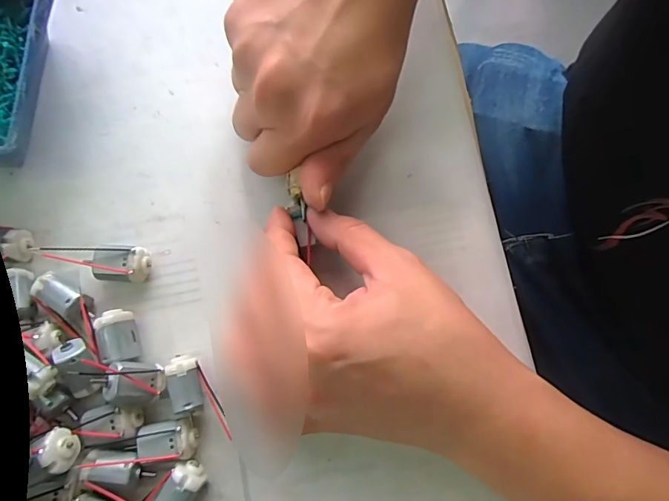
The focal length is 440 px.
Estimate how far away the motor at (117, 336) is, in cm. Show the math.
Opposite edges: (111, 309), (122, 361)
True size ≈ 2.8 cm
Size in pixels = √((122 - 111)² + (361 - 309)²) = 53 px
Distance from the camera = focal length × true size / size in pixels = 440 × 2.8 / 53 = 23.2 cm
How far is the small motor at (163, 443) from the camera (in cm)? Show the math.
Opposite edges: (135, 443), (198, 437)
True size ≈ 3.2 cm
Size in pixels = √((198 - 135)² + (443 - 437)²) = 63 px
Distance from the camera = focal length × true size / size in pixels = 440 × 3.2 / 63 = 22.3 cm
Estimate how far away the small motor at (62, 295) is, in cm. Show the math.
Opposite edges: (41, 275), (93, 310)
True size ≈ 3.3 cm
Size in pixels = √((93 - 41)² + (310 - 275)²) = 63 px
Distance from the camera = focal length × true size / size in pixels = 440 × 3.3 / 63 = 23.0 cm
